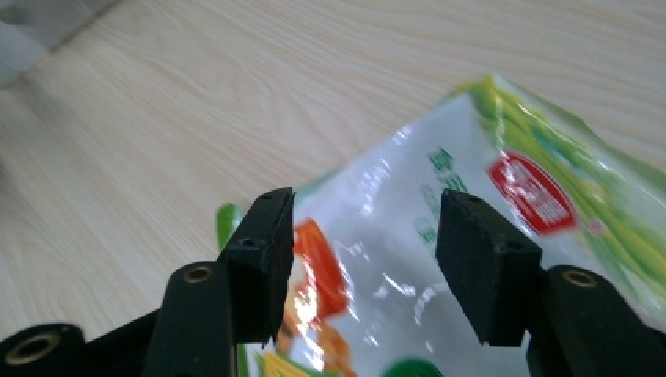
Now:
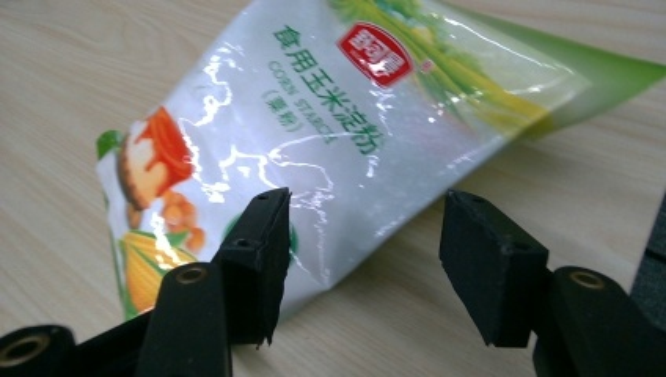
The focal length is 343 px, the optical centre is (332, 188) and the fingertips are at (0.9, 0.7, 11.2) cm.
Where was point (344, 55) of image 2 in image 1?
[494, 185]
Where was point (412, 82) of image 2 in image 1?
[577, 240]
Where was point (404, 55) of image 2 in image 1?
[567, 205]
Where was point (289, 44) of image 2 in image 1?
[442, 168]
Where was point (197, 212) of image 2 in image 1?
[351, 353]
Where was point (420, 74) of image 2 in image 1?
[587, 234]
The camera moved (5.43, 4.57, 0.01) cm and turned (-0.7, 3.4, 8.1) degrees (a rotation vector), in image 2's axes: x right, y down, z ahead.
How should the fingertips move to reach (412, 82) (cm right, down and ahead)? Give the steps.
In image 1: (577, 240)
Lens distortion: small
Corrected for the turn = (577, 240) rotated by (0.7, -3.4, -8.1) degrees = (552, 202)
Disparity in x = 552 − 412 = 140 px
Pixels from centre = 552 − 332 = 220 px
Depth = (focal length × move right − pixels from centre × move ahead) ÷ disparity = (343 × 5.43 − 220 × 0.01) ÷ 140 = (1862.49 − 2.2) ÷ 140 = 1860.29 ÷ 140 = 13.3 cm
Right of the camera = (x − centre x) × depth ÷ focal length = (412 − 332) × 13.3 ÷ 343 = 3.1 cm
Down from the camera = (y − centre y) × depth ÷ focal length = (82 − 188) × 13.3 ÷ 343 = -4.1 cm
From the fingertips = (right, down, depth) − fingertips = (3.1, -4.1, 13.3) − (0.9, 0.7, 11.2) = (2.2, -4.8, 2.1) cm
Between the fingers? no
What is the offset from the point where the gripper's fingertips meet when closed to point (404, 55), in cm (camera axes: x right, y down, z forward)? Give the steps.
In image 1: (567, 205)
Lens distortion: small
Corrected for the turn = (567, 205) rotated by (0.7, -3.4, -8.1) degrees = (538, 170)
Disparity in x = 538 − 404 = 134 px
Pixels from centre = 538 − 332 = 206 px
Depth = (focal length × move right − pixels from centre × move ahead) ÷ disparity = (343 × 5.43 − 206 × 0.01) ÷ 134 = (1862.49 − 2.06) ÷ 134 = 1860.43 ÷ 134 = 13.9 cm
Right of the camera = (x − centre x) × depth ÷ focal length = (404 − 332) × 13.9 ÷ 343 = 2.9 cm
Down from the camera = (y − centre y) × depth ÷ focal length = (55 − 188) × 13.9 ÷ 343 = -5.4 cm
From the fingertips = (right, down, depth) − fingertips = (2.9, -5.4, 13.9) − (0.9, 0.7, 11.2) = (2.0, -6.1, 2.7) cm
Between the fingers? no
